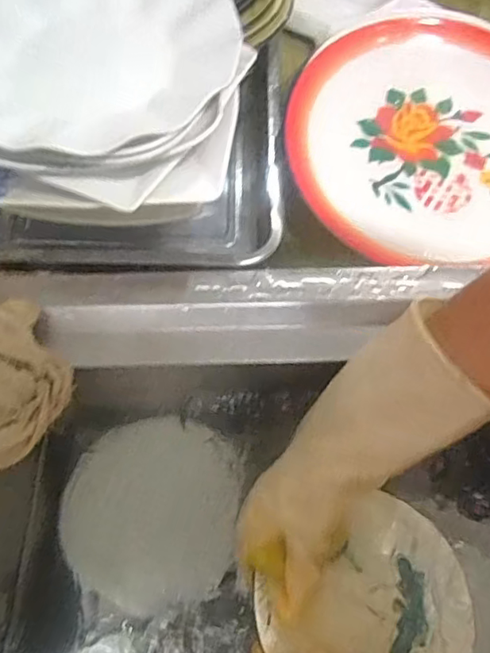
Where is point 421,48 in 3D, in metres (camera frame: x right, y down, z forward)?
(0.169, -0.268, 0.531)

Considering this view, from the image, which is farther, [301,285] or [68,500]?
[68,500]

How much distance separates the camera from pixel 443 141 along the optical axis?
1.722 ft

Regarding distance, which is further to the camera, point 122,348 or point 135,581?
point 135,581

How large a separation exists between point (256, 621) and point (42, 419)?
0.696 feet

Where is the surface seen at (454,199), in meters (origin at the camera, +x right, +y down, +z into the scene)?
(0.189, -0.115, 0.505)

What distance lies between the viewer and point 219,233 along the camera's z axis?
1.716 feet

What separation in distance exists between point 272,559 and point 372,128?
0.39m

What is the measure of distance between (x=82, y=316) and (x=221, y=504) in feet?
0.62

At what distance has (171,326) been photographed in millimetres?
413

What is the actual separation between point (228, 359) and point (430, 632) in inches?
9.78

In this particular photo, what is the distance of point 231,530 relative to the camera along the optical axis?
17.60 inches

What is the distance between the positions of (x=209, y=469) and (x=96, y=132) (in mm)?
281

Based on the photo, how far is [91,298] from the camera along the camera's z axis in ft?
1.38

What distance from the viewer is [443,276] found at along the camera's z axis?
426 mm

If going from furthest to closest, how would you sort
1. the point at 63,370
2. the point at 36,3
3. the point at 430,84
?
1. the point at 430,84
2. the point at 36,3
3. the point at 63,370

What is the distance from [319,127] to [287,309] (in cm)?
19.9

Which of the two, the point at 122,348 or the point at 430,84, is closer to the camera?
the point at 122,348

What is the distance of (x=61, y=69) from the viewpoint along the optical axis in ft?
1.33

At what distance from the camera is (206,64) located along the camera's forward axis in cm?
40.2

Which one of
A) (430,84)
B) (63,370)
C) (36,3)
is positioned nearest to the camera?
(63,370)

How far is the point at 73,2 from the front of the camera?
1.446 ft

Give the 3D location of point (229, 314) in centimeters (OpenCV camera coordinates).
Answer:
(-1.2, -0.9, 41.6)
